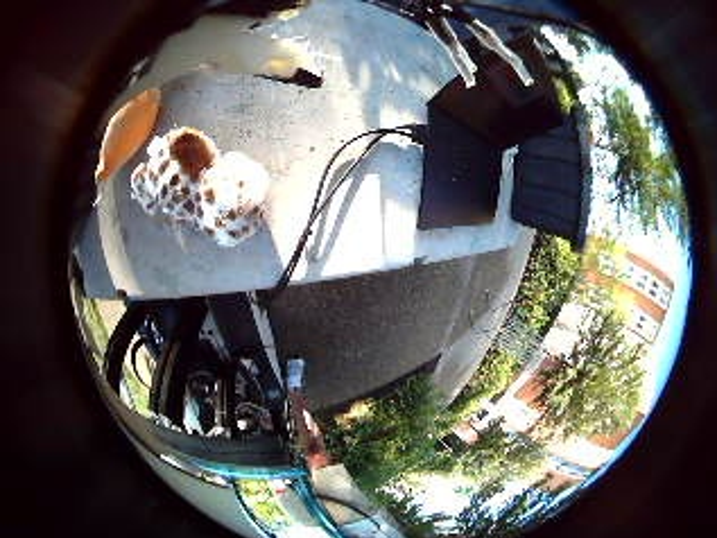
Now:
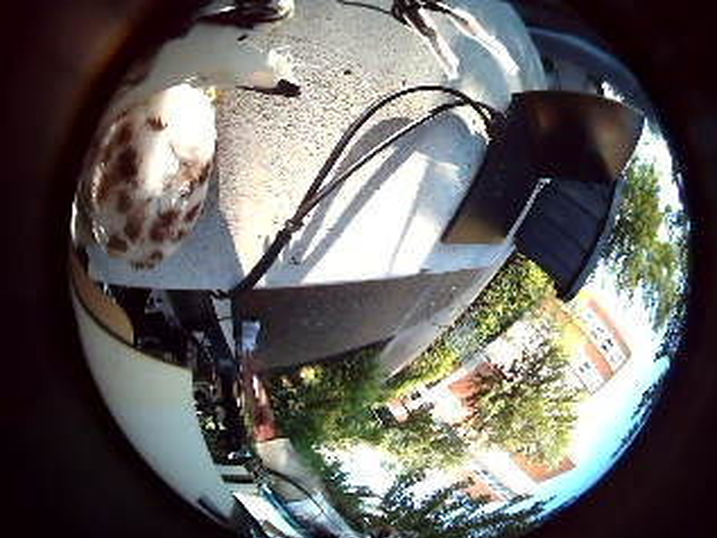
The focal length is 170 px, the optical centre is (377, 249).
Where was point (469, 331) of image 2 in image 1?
[519, 330]
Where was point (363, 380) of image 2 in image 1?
[418, 406]
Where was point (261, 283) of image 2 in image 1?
[294, 278]
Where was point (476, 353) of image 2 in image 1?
[534, 352]
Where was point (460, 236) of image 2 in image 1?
[434, 219]
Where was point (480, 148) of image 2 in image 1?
[417, 153]
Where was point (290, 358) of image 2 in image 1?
[339, 394]
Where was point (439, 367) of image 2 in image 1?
[500, 377]
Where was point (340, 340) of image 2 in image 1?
[385, 368]
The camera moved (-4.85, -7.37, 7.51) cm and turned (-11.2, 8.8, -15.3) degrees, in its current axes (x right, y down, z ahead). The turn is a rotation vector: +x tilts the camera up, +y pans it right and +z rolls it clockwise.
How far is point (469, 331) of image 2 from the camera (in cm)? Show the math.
In image 1: (519, 330)
Lens distortion: too large to triangulate
Depth by eye ≈ 364.1 cm
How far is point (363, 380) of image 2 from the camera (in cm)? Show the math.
In image 1: (418, 406)
Lens distortion: too large to triangulate
Depth by eye ≈ 156.4 cm
